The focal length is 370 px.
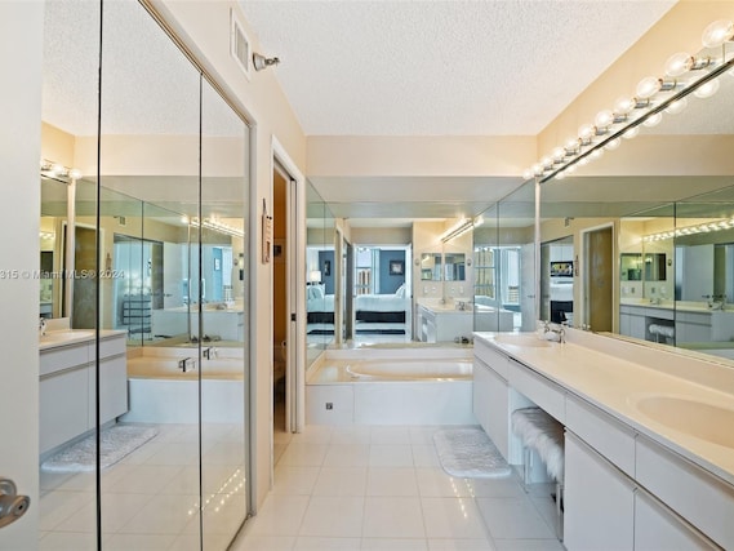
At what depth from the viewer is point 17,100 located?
1.93ft

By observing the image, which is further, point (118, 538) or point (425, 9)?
point (425, 9)

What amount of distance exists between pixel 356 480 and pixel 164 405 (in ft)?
4.80

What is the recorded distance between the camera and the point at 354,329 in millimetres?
5014

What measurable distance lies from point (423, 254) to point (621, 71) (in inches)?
119

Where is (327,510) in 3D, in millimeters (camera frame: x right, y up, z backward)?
(-220, -1297, -2070)

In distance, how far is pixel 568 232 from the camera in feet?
8.83

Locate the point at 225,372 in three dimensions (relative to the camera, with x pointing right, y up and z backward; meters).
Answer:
(-0.66, -0.45, -1.74)

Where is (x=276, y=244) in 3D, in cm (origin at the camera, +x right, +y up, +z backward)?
(-101, 35, -422)

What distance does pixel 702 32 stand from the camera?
5.06ft

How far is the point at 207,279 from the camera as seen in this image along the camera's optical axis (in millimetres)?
1656

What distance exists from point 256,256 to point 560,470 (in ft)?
5.99

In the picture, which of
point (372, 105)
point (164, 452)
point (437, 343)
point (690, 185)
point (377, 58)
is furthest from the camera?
point (437, 343)

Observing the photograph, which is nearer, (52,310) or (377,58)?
(52,310)

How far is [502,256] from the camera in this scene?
380 cm

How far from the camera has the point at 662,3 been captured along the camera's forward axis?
1.63 m

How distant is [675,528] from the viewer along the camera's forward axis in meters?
1.03

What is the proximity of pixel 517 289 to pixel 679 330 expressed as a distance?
1775mm

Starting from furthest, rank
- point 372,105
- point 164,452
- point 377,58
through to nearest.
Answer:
point 372,105
point 377,58
point 164,452

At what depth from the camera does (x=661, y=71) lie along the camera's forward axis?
5.78 feet

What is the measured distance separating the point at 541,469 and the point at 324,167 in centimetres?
269

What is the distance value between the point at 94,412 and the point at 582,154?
2854mm

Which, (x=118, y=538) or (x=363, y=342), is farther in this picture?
(x=363, y=342)
